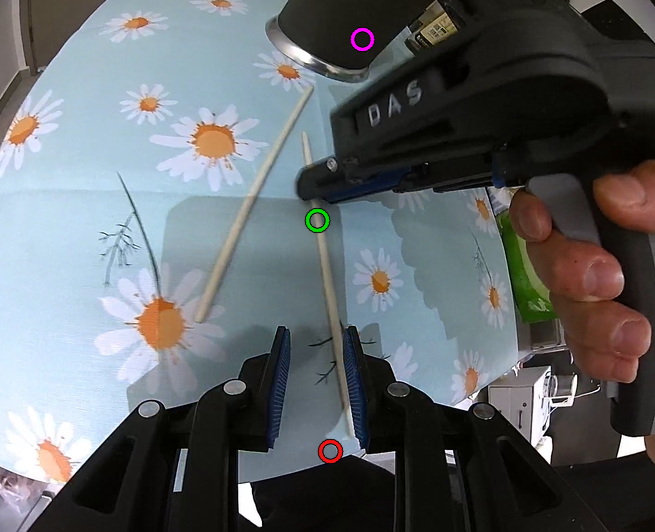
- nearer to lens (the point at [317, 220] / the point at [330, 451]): the point at [330, 451]
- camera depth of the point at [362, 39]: 0.184 m
